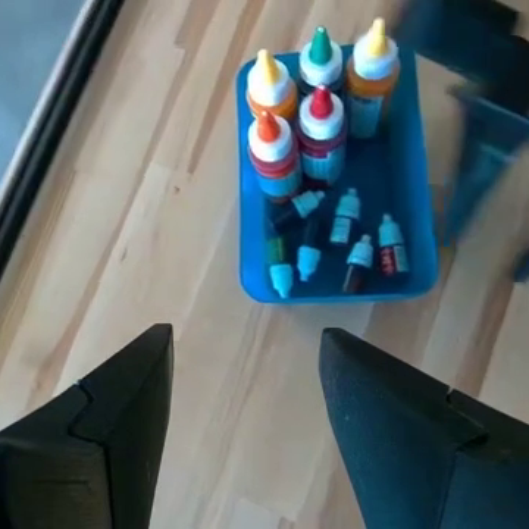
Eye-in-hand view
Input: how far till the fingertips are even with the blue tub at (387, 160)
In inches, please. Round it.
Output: Roughly 11 inches ahead of the tips.
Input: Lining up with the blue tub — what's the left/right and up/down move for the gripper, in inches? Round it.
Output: Translate 5 inches right and 0 inches up.
